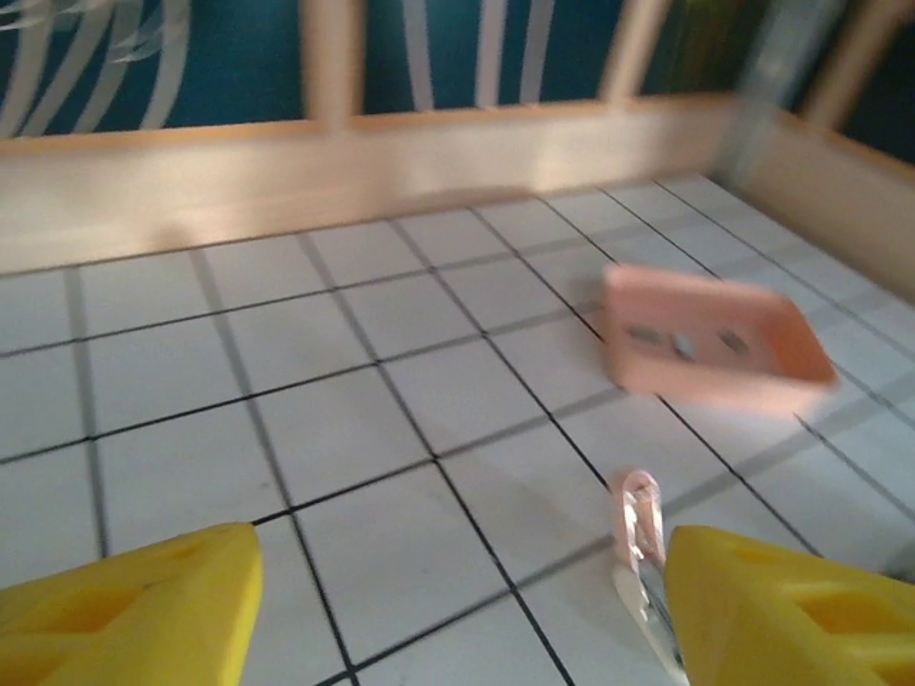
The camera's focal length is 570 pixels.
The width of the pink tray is 7.2 inches.
